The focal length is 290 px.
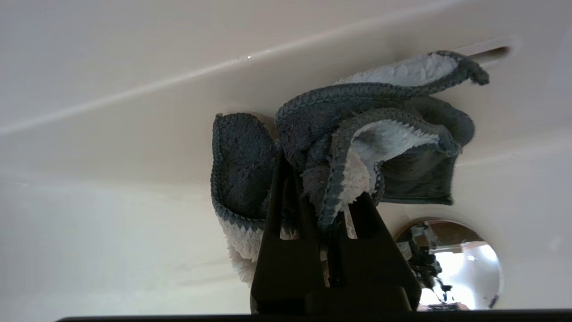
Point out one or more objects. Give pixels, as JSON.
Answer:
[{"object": "sink basin", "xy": [111, 133]}, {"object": "chrome drain plug", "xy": [451, 264]}, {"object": "towel", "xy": [339, 133]}]

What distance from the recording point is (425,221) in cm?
22.4
